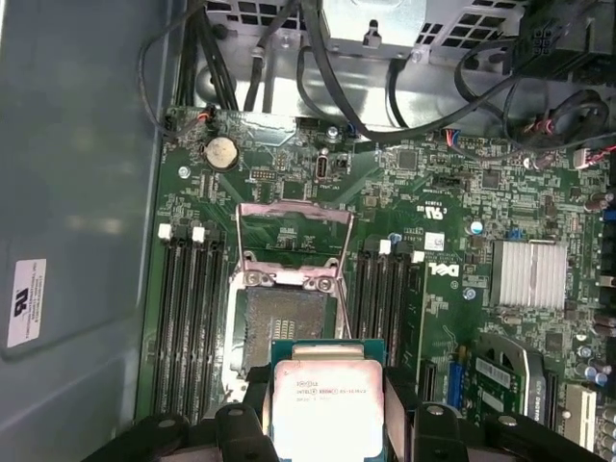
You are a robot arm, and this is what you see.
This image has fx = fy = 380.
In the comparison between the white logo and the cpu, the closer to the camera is the cpu.
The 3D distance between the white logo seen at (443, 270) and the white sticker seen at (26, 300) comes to 9 inches.
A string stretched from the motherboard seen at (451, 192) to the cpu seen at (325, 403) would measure 7 inches.
